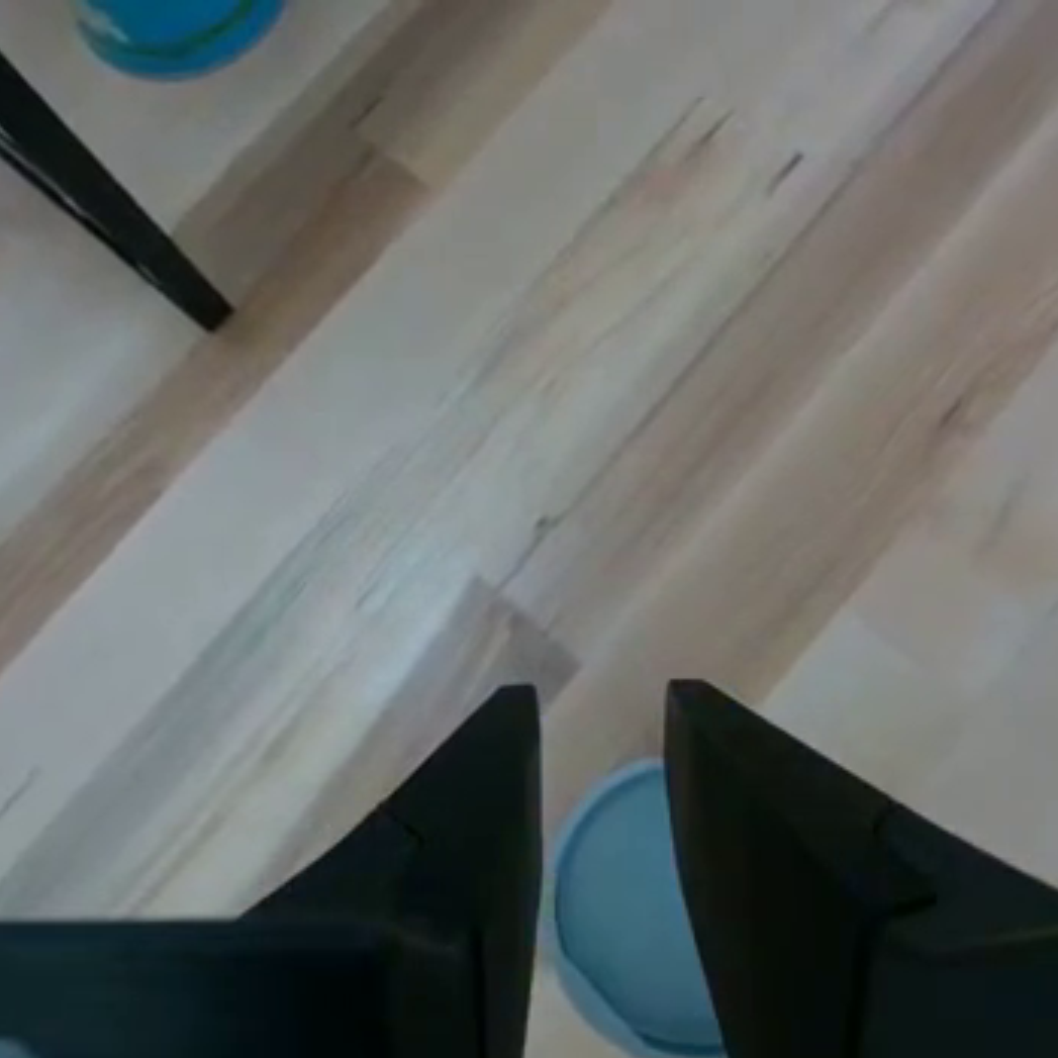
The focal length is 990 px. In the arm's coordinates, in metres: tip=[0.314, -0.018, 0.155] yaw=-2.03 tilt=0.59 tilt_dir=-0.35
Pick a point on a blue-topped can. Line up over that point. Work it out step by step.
Blue-topped can: at (174, 43)
Spot straight below the gripper: (593, 767)
Error right in the picture ≈ -0.109 m
Error up in the picture ≈ 0.191 m
Picture right, in the arm's axes = (cos(yaw), sin(yaw)) = (cos(-2.03), sin(-2.03)) = (-0.443, -0.896)
Picture up, in the arm's axes = (-sin(yaw), cos(yaw)) = (0.896, -0.443)
Move = error right × picture right + error up × picture up = -0.109 × (-0.443, -0.896) + 0.191 × (0.896, -0.443) = (0.219, 0.013) m
New position = tip + move = (0.314, -0.018) + (0.219, 0.013) = (0.533, -0.005) m
Length of the move = √(0.219² + 0.013²) = 0.219 m
Lined up before the move (within 0.02 m)? 0.219 ≥ 0.02, so no
